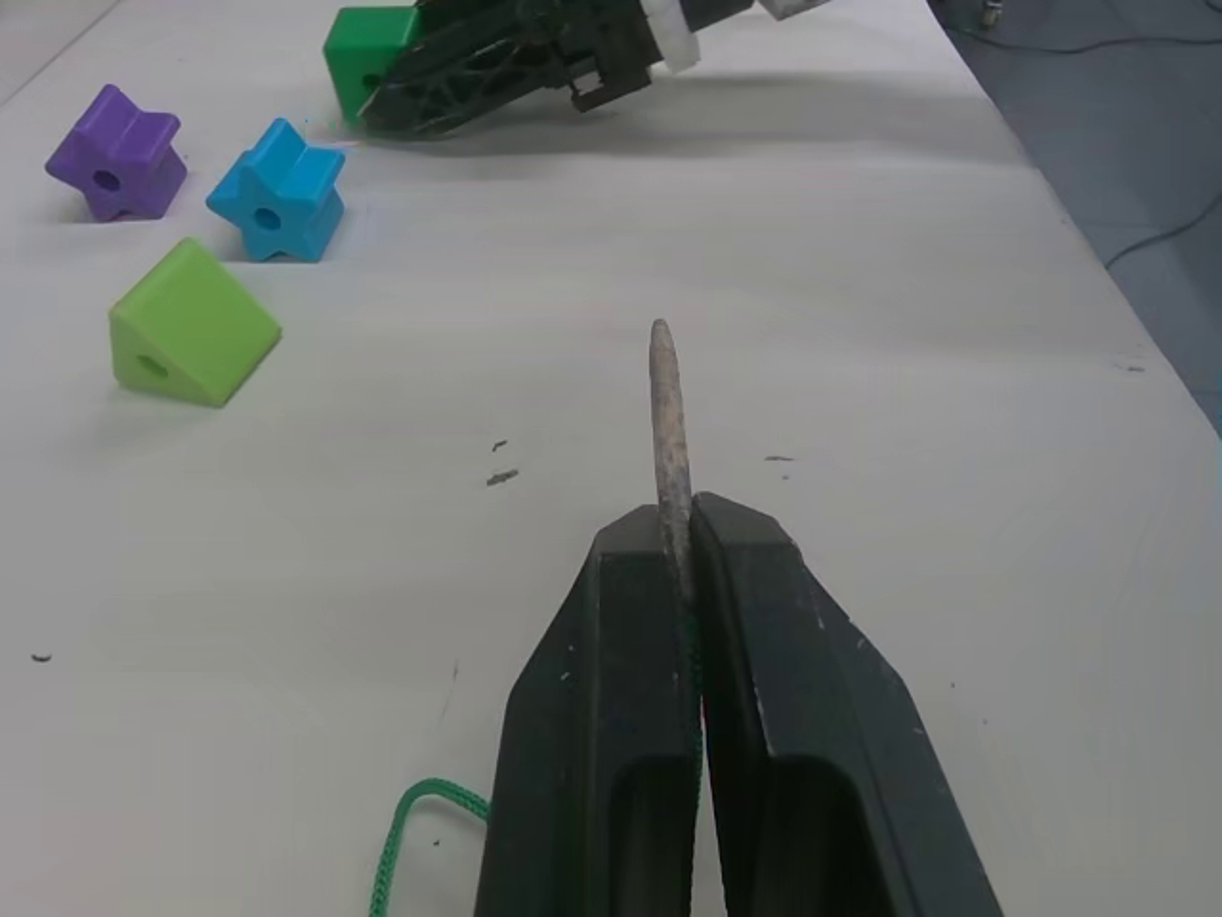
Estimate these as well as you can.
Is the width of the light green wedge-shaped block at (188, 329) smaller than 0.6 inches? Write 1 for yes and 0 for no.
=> 0
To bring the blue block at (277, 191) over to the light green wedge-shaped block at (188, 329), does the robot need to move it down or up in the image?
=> Down.
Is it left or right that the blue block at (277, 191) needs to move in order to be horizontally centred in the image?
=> Right.
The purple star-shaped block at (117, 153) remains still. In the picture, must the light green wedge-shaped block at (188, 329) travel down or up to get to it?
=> Up.
